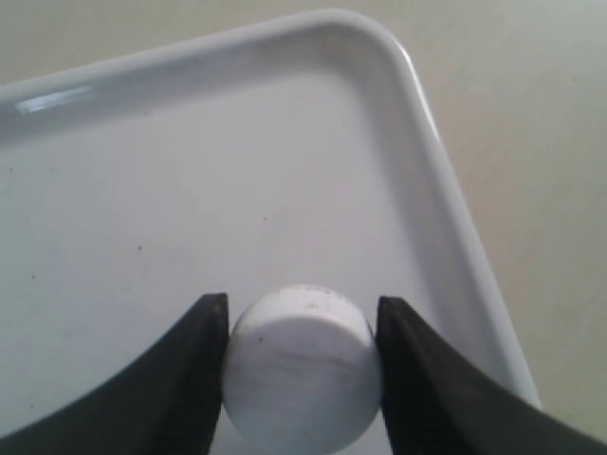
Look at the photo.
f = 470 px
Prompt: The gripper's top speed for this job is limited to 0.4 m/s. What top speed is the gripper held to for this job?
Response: 0.4 m/s

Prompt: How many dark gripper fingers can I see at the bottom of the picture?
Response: Two fingers

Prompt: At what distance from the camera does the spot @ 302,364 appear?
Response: About 3.5 in from the camera.

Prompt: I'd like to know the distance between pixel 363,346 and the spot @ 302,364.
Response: It's about 0.5 in.

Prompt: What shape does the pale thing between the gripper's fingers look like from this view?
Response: It looks round, like a circle.

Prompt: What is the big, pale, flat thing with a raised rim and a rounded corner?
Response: It looks like a tray

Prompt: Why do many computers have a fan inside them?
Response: A fan moves air through the computer to carry heat away from its parts.

